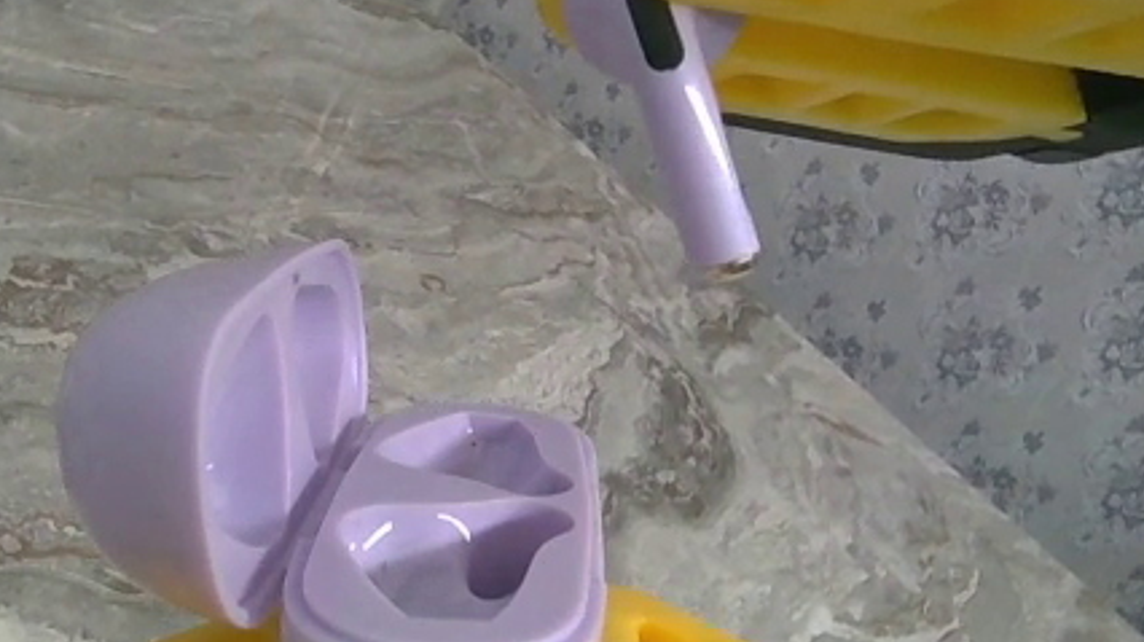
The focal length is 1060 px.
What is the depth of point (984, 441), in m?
0.639
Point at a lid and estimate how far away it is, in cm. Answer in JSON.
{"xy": [210, 390], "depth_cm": 6.4}
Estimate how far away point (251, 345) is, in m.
0.076
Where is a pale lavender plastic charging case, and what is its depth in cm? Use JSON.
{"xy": [420, 543], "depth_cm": 7.5}
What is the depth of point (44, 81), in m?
0.463
